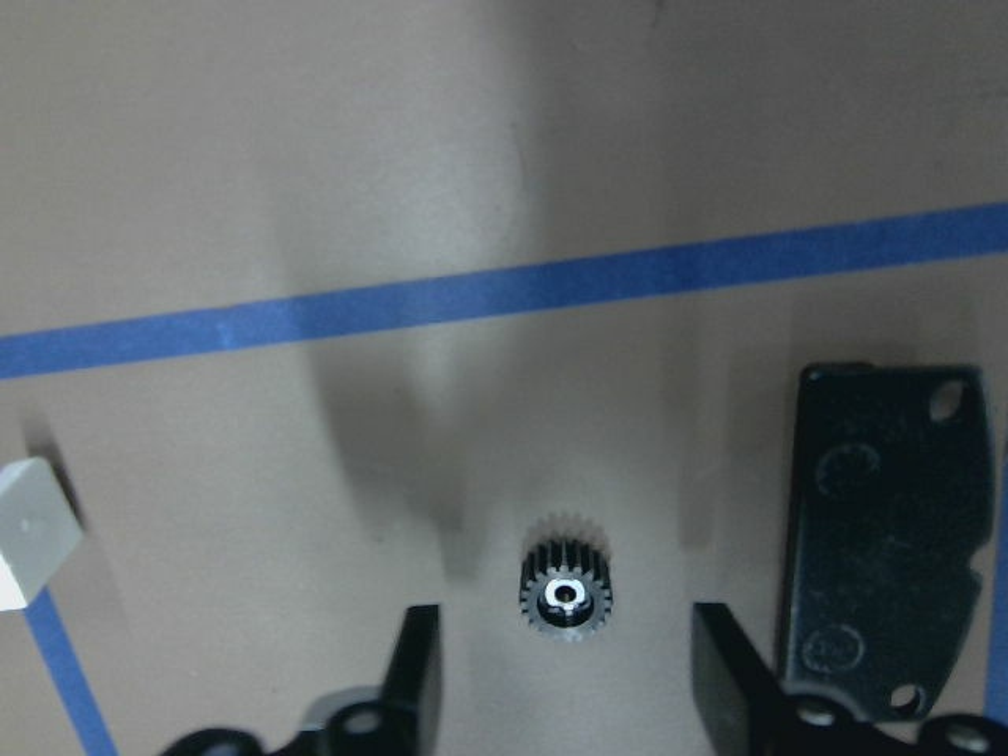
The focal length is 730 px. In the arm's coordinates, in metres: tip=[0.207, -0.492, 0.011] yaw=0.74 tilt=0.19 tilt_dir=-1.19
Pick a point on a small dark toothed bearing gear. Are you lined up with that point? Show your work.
Small dark toothed bearing gear: pixel (564, 594)
Going straight down, the gripper lands at: (564, 614)
Gap right in the image: about 0.000 m
Gap up in the image: about 0.004 m
Image right, in the arm's axes = (cos(yaw), sin(yaw)) = (cos(0.74), sin(0.74)) = (0.738, 0.674)
Image up, in the arm's axes = (-sin(yaw), cos(yaw)) = (-0.674, 0.738)
Move = gap right * image right + gap up * image up = 0.000 * (0.738, 0.674) + 0.004 * (-0.674, 0.738) = (-0.003, 0.003) m
Target = tip + move = (0.207, -0.492) + (-0.003, 0.003) = (0.204, -0.489) m
Length of the move = sqrt((-0.003)^2 + 0.003^2) = 0.004 m
Lined up (within 0.02 m)? 0.004 < 0.02, so yes
